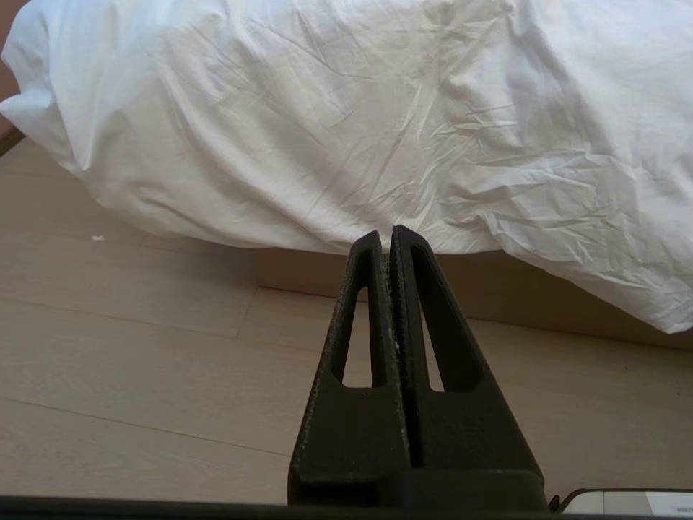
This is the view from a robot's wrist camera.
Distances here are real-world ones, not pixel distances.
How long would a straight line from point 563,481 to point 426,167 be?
roughly 53.2cm
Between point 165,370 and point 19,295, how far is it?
roughly 40.5cm
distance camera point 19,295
roughly 99.3cm
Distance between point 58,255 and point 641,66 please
roughly 114.0cm
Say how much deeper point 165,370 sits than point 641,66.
roughly 41.4cm
